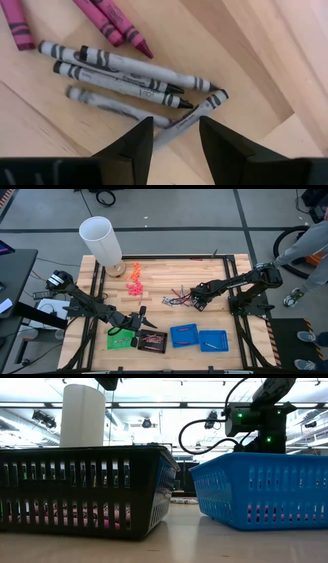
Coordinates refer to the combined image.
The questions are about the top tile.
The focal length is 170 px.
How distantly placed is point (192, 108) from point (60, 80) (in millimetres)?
90

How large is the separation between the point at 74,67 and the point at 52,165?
3.05 inches

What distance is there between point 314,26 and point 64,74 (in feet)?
0.556

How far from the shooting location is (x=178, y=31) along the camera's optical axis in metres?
0.107

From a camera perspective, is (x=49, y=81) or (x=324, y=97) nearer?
(x=49, y=81)

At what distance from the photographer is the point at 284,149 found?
13.7 centimetres

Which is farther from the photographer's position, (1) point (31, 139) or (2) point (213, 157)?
(1) point (31, 139)

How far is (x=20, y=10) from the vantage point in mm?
92

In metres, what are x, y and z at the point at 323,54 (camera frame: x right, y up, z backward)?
(0.118, 0.028, -0.120)

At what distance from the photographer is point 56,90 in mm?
108

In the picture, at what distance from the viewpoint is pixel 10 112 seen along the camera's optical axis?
109 mm

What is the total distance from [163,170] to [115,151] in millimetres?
81

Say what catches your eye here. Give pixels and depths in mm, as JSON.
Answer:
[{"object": "wooden table", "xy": [246, 56], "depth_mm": 115}]

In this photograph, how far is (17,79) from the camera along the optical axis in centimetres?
10.4

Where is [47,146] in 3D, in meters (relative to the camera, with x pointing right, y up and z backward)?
(-0.081, -0.037, -0.117)

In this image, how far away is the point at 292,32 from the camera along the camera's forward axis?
11.4 centimetres

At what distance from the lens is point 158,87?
107 millimetres

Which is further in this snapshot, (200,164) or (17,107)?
(200,164)
